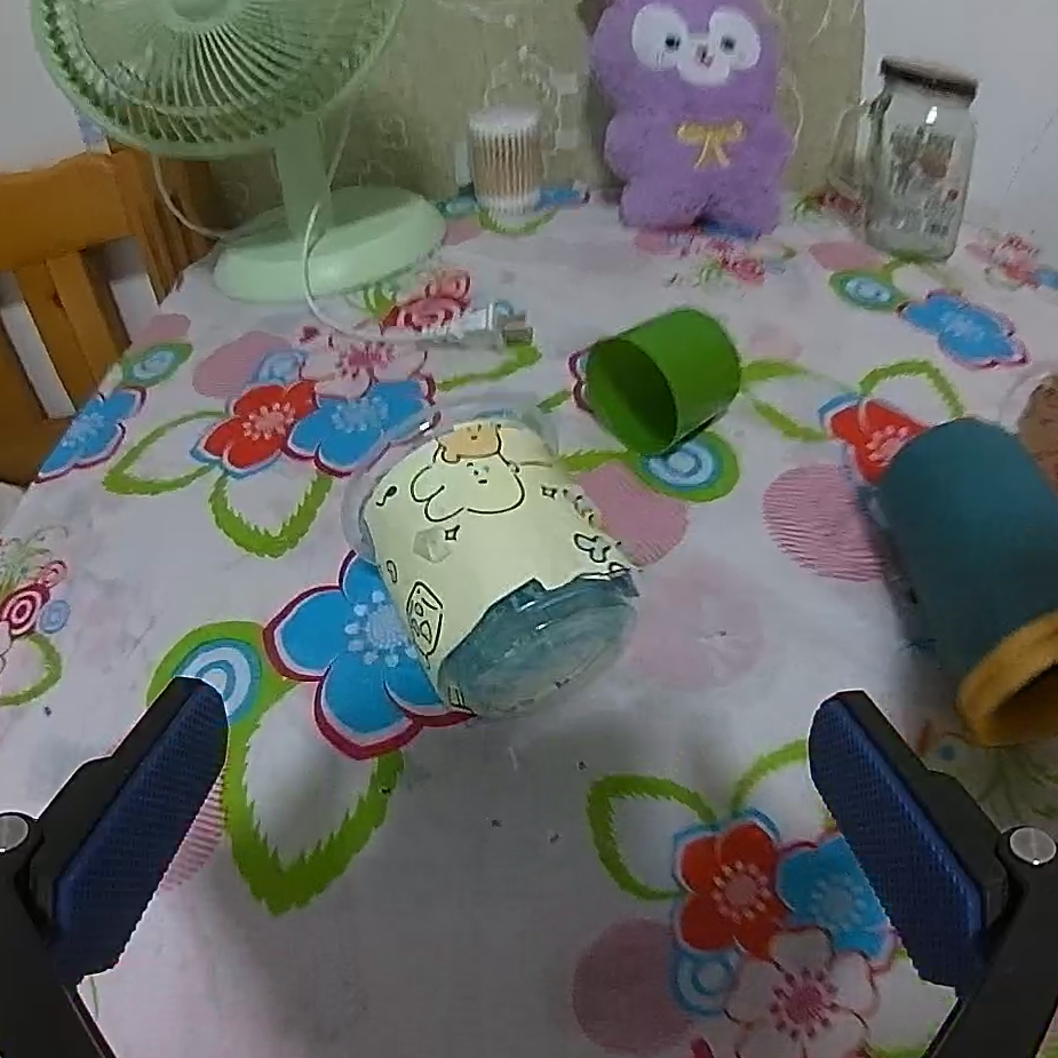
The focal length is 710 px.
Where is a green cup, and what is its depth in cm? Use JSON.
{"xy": [675, 374], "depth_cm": 26.4}
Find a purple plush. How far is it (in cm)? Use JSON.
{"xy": [687, 44], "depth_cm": 40.1}
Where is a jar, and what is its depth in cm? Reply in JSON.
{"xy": [909, 152], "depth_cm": 38.7}
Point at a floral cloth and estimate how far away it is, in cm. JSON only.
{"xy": [586, 932], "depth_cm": 15.6}
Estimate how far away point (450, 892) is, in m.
0.17
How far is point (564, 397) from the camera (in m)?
0.33
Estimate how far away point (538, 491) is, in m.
0.19
